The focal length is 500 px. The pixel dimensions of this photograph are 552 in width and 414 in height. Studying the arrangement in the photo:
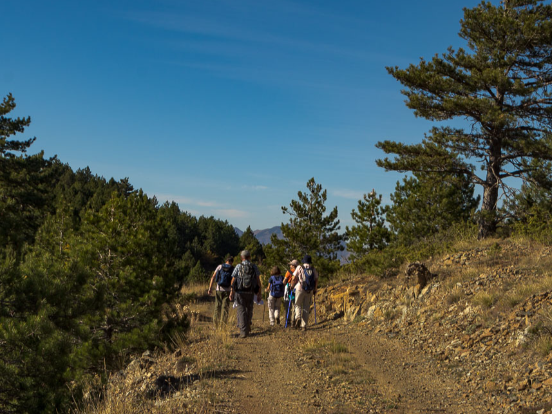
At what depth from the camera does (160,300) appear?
526 inches

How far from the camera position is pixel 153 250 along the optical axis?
45.7 ft

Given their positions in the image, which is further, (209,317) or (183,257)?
(183,257)

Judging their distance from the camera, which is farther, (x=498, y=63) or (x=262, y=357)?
(x=498, y=63)

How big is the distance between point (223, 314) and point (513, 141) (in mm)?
11339

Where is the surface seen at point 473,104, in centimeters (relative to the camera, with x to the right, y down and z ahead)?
(645, -333, 1581)

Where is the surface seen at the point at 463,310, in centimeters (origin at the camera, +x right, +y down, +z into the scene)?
(385, 213, 1009)

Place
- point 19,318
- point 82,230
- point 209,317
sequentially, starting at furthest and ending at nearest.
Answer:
point 209,317, point 82,230, point 19,318

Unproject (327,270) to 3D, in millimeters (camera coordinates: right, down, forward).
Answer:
(2157, 2619, 20751)

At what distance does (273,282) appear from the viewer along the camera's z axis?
13395mm

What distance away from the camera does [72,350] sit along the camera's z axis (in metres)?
8.86

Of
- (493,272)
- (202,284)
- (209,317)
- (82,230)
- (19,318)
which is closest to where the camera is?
(19,318)

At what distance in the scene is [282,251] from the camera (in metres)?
24.8

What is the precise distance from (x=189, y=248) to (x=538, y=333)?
43.0m

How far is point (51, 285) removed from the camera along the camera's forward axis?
8.69 m

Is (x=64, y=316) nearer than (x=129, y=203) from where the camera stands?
Yes

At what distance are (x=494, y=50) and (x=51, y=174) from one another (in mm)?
25859

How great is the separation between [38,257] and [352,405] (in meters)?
7.16

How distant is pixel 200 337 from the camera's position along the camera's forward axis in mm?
12318

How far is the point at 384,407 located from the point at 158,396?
2836mm

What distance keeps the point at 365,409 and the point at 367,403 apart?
221mm

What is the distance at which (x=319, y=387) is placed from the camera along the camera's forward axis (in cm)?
711

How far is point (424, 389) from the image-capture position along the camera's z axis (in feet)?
23.6
